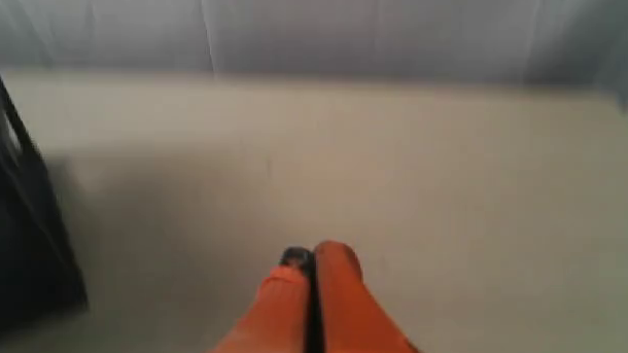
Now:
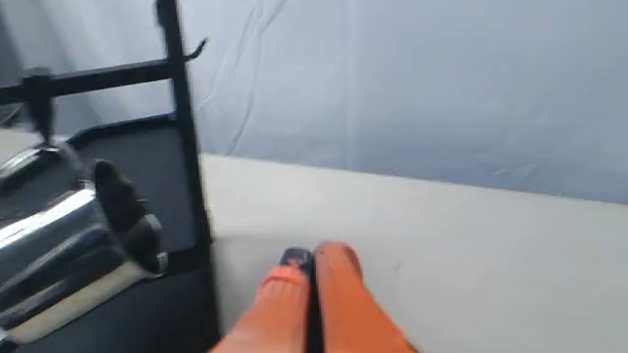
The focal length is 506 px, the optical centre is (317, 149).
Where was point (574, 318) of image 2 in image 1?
[434, 206]
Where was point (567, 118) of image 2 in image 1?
[430, 7]
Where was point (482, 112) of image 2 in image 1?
[347, 5]
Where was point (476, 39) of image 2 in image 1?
out of view
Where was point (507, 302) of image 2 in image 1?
[372, 198]
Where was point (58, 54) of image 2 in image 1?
out of view
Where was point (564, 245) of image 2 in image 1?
[426, 136]
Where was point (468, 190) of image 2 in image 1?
[337, 89]
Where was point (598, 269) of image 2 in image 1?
[456, 156]
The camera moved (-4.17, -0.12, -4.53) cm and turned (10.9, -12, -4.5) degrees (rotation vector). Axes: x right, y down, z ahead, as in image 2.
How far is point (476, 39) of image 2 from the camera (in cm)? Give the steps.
Match in image 1: out of view, so can't triangulate
Depth ~ 69.9 cm
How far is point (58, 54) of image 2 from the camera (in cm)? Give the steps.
Match in image 1: out of view, so can't triangulate
Depth ~ 96.2 cm
